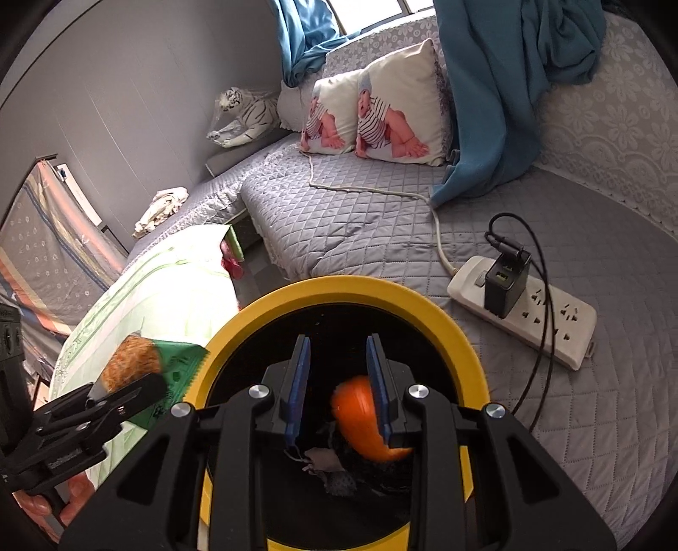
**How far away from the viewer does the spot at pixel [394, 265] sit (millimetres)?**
Around 396 millimetres.

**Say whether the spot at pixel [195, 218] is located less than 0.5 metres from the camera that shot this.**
No

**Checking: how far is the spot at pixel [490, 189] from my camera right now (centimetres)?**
The depth is 44.5 centimetres.

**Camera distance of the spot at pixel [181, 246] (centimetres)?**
I'd say 52.7 centimetres.

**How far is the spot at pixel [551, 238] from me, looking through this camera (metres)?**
It's 0.315 metres away.

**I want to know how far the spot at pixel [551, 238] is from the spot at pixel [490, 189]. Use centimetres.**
Roughly 17.7 centimetres.

